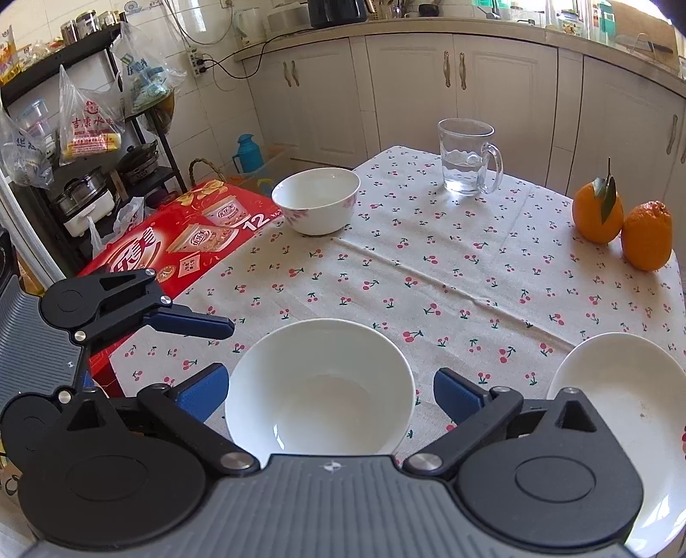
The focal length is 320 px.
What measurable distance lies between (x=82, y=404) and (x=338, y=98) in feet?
5.09

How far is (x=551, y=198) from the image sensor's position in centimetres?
38.8

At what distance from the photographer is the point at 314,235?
394mm

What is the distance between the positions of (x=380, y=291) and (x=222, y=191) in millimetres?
454

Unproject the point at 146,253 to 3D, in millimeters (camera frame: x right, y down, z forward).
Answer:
(-341, -75, 512)

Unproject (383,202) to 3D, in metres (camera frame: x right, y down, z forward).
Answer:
(0.072, -0.129, 0.431)

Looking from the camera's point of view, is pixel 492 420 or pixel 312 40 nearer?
pixel 492 420

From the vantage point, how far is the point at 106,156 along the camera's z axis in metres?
1.12

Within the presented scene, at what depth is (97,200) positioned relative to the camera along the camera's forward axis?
93.5 centimetres

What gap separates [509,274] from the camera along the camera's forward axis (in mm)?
305

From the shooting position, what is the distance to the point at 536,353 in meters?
0.24

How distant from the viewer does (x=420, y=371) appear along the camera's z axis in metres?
0.25

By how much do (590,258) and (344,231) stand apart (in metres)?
0.32

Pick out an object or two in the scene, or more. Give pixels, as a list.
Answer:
- flowered bowl (316, 200)

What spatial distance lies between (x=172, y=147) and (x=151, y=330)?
4.960ft

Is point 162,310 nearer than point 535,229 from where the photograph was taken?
Yes

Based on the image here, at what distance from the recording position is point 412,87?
103.3 cm

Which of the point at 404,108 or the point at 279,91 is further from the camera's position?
the point at 279,91
